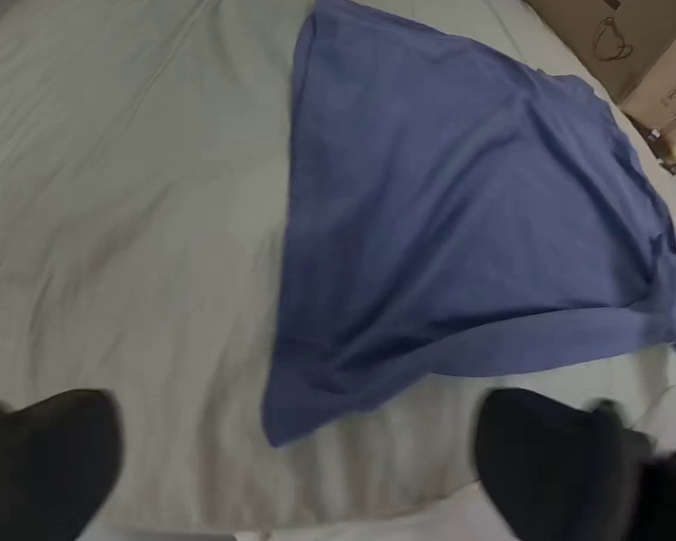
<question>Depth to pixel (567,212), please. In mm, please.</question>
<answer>310</answer>
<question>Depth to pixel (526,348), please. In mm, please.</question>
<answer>231</answer>
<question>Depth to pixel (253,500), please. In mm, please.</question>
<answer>155</answer>
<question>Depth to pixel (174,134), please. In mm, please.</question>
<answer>224</answer>
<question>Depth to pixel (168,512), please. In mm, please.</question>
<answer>139</answer>
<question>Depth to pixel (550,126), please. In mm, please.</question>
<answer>355</answer>
